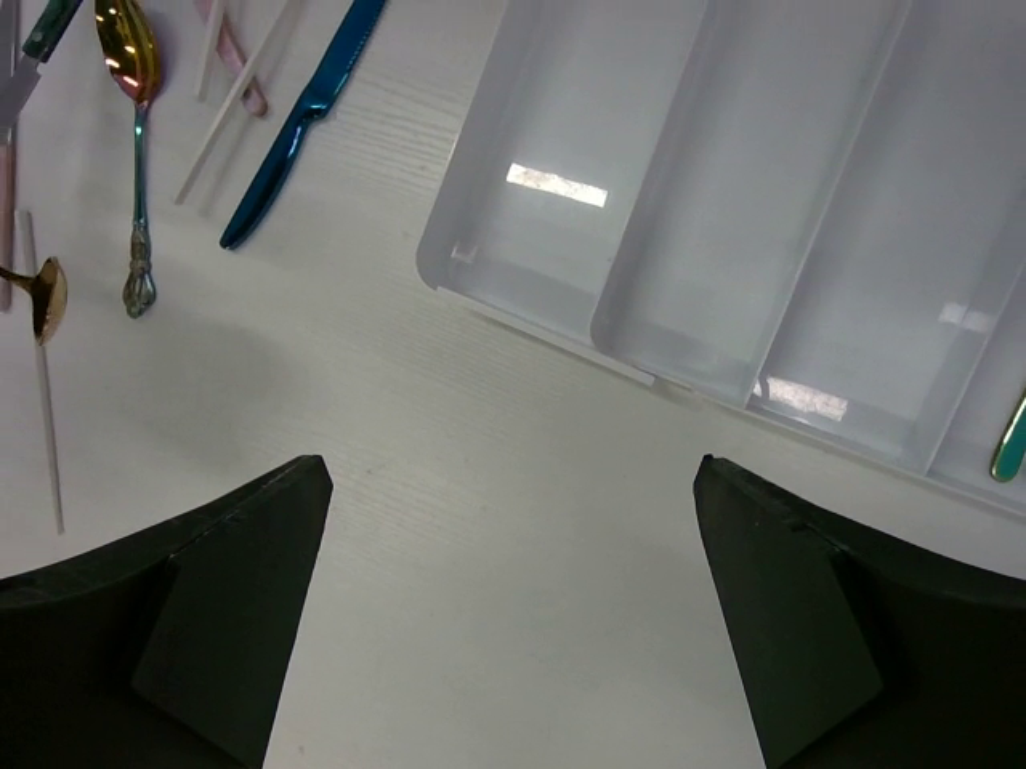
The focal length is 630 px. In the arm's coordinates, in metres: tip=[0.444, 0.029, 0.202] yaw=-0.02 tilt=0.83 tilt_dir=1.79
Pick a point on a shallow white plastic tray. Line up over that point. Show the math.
Shallow white plastic tray: pixel (754, 204)
Where the gripper would land: (606, 402)
Offset right in the image ≈ 0.074 m
Offset up in the image ≈ 0.100 m
Image right, in the arm's axes = (cos(yaw), sin(yaw)) = (cos(-0.02), sin(-0.02)) = (1.000, -0.020)
Image up, in the arm's axes = (-sin(yaw), cos(yaw)) = (0.020, 1.000)
Move = offset right · image right + offset up · image up = 0.074 · (1.000, -0.020) + 0.100 · (0.020, 1.000) = (0.076, 0.099) m
Target = tip + move = (0.444, 0.029) + (0.076, 0.099) = (0.520, 0.128) m
Distance to move = √(0.076² + 0.099²) = 0.125 m
Lined up already (within 0.02 m)? 0.125 ≥ 0.02, so no
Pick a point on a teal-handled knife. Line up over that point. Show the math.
Teal-handled knife: pixel (1010, 452)
Where the gripper would land: (606, 402)
Offset right in the image ≈ 0.186 m
Offset up in the image ≈ -0.020 m
Image right, in the arm's axes = (cos(yaw), sin(yaw)) = (cos(-0.02), sin(-0.02)) = (1.000, -0.020)
Image up, in the arm's axes = (-sin(yaw), cos(yaw)) = (0.020, 1.000)
Move = offset right · image right + offset up · image up = 0.186 · (1.000, -0.020) + (-0.020) · (0.020, 1.000) = (0.186, -0.024) m
Target = tip + move = (0.444, 0.029) + (0.186, -0.024) = (0.630, 0.005) m
Distance to move = √(0.186² + (-0.024)²) = 0.188 m
Lined up already (within 0.02 m)? 0.188 ≥ 0.02, so no
